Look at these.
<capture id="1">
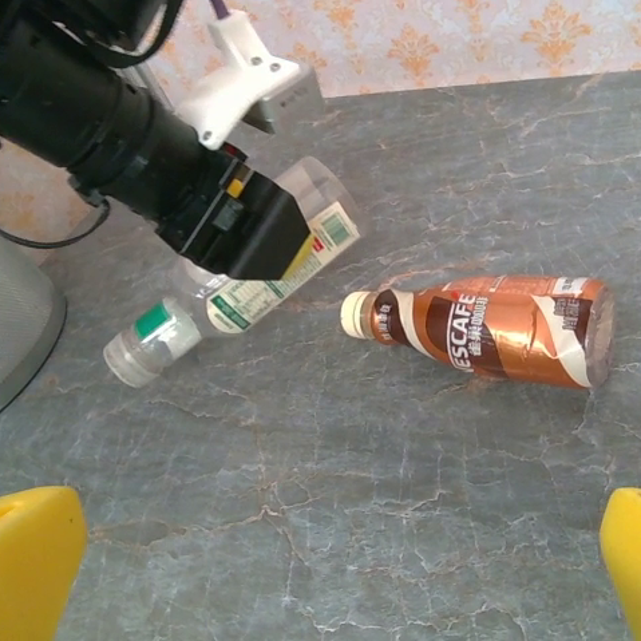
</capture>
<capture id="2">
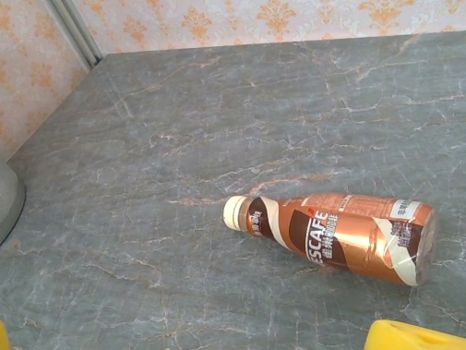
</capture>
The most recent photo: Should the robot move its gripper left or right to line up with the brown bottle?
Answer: right
